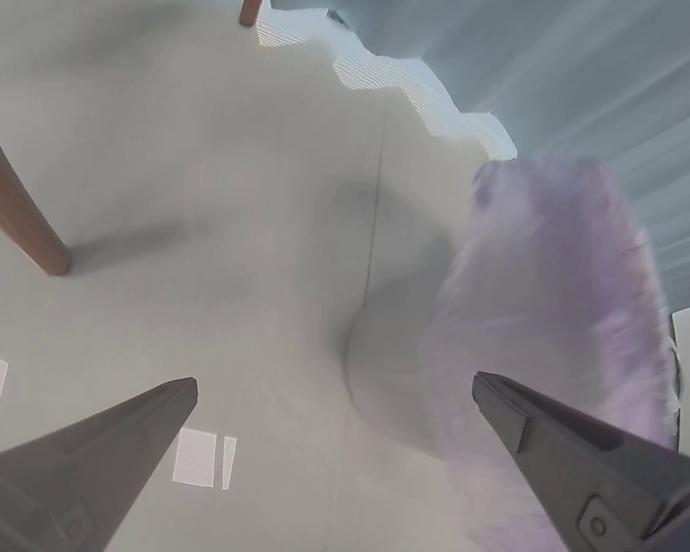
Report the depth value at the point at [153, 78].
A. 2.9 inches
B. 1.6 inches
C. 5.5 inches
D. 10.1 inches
D
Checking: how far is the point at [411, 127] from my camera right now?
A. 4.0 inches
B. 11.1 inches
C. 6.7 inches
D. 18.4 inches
D
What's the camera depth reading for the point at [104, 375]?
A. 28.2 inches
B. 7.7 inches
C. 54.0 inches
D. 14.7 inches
B
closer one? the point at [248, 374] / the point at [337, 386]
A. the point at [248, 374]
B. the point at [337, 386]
A
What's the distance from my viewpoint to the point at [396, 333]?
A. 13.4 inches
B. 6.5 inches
A
